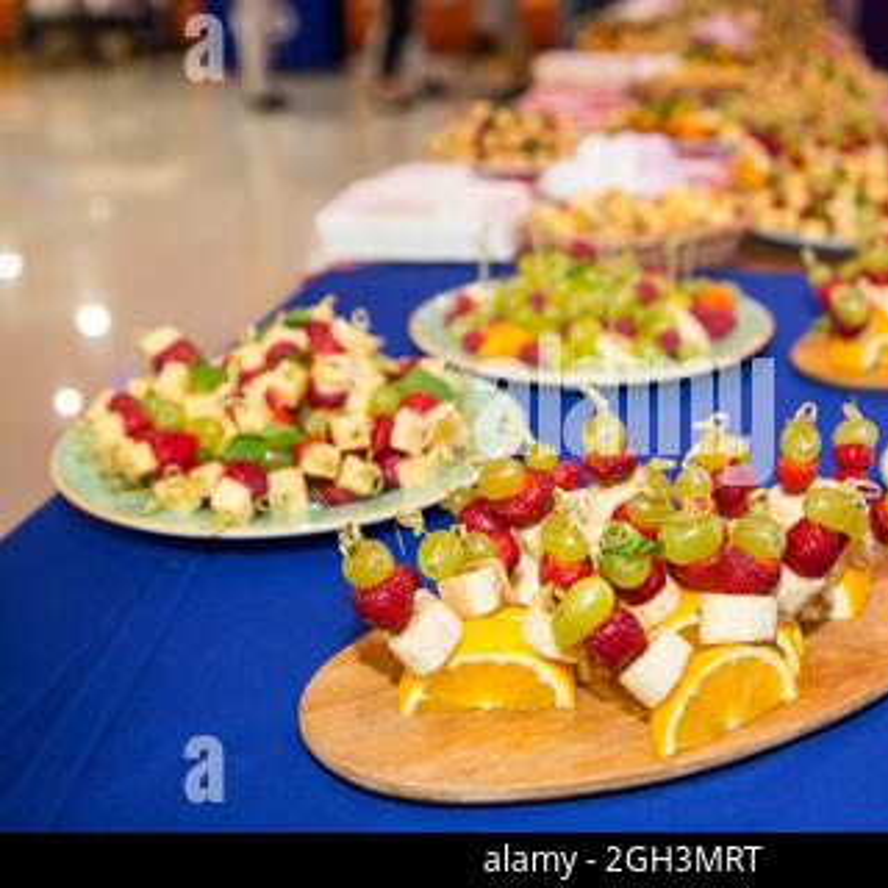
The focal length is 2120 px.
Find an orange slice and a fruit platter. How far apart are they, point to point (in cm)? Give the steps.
Orange slice: at (492, 672), depth ≈ 97.1 cm
Fruit platter: at (628, 620), depth ≈ 93.0 cm
Difference in the image plane ≈ 6.8 cm
Depth difference = 97.1 − 93.0 = 4.1 cm
Total distance = √(difference in the image plane² + depth difference²) = √(6.8² + 4.1²) = 7.9 cm
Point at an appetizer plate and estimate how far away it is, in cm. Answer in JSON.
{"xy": [600, 722], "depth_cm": 96.8}
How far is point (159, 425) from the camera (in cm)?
120.5
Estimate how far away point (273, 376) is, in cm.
122.7
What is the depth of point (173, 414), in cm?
120.7
